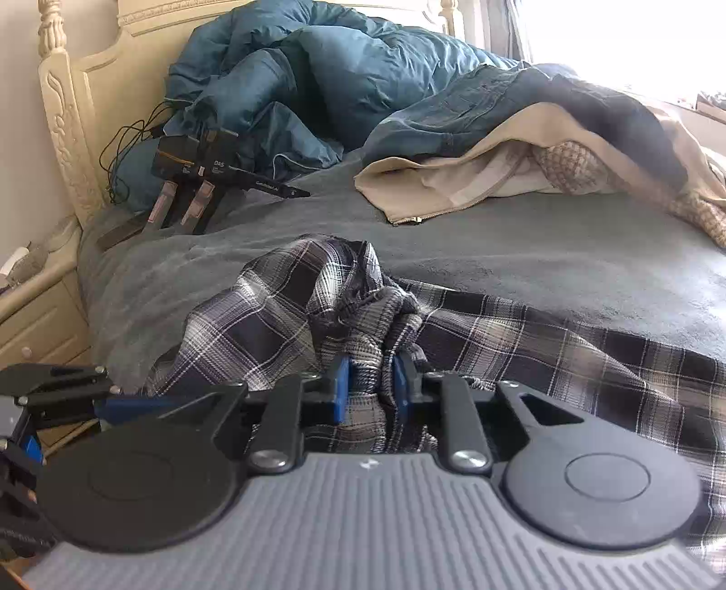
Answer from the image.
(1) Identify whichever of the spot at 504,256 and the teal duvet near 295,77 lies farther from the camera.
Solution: The teal duvet near 295,77 is further away.
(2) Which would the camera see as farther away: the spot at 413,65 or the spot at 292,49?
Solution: It's the spot at 413,65.
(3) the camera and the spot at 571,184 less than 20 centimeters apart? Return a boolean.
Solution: False
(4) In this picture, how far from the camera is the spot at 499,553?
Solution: It's 3.7 centimeters away.
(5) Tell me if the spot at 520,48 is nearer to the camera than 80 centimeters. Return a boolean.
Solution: False
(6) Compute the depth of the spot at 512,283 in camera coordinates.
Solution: It's 28.1 centimeters away.
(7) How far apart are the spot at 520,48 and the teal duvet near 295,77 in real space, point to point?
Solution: About 172.6 centimeters, straight-line.
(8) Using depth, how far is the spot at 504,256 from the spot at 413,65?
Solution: About 68.2 centimeters, straight-line.
